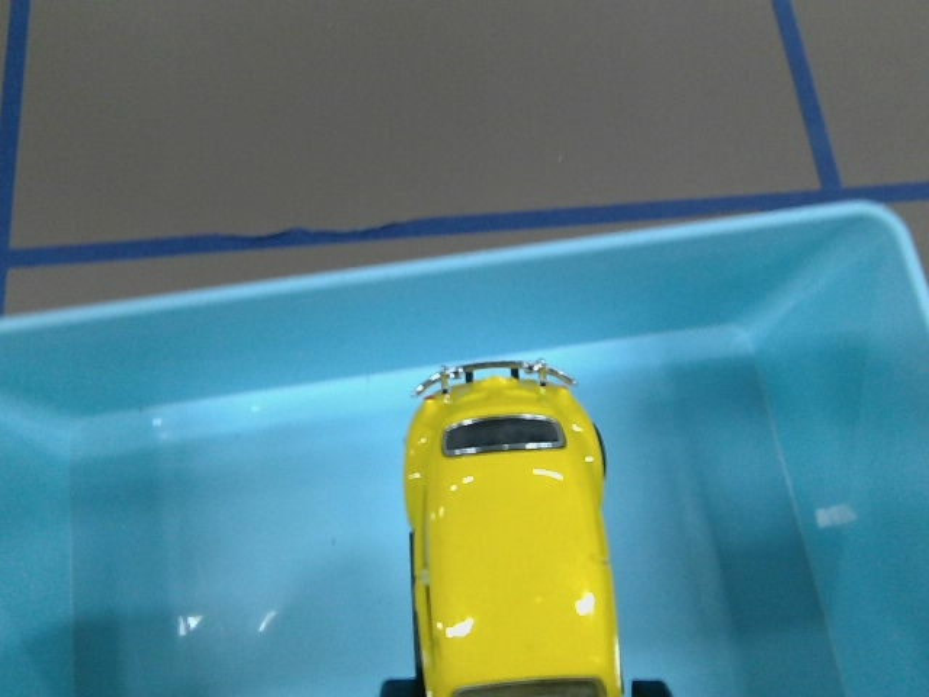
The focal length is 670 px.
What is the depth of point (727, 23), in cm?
34.6
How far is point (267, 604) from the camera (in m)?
0.273
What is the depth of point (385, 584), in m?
0.274
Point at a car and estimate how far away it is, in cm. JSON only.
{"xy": [514, 609], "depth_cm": 12.5}
